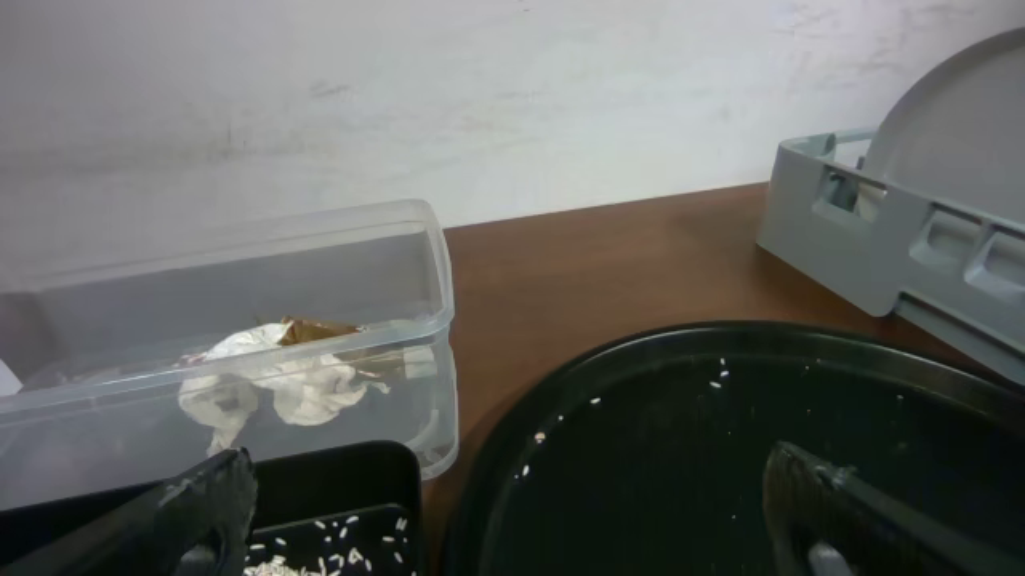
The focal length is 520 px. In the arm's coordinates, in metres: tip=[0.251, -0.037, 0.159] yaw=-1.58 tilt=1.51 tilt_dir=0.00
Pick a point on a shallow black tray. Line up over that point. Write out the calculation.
Shallow black tray: pixel (614, 487)
Where the gripper would land: below the picture
Error right in the picture ≈ 0.046 m
Error up in the picture ≈ 0.130 m
Picture right, in the arm's axes = (cos(yaw), sin(yaw)) = (cos(-1.58), sin(-1.58)) = (-0.009, -1.000)
Picture up, in the arm's axes = (-sin(yaw), cos(yaw)) = (1.000, -0.009)
Move = error right × picture right + error up × picture up = 0.046 × (-0.009, -1.000) + 0.130 × (1.000, -0.009) = (0.130, -0.047) m
New position = tip + move = (0.251, -0.037) + (0.130, -0.047) = (0.381, -0.084) m
Distance to move = √(0.130² + (-0.047)²) = 0.138 m
Already lined up (within 0.02 m)? 0.138 ≥ 0.02, so no
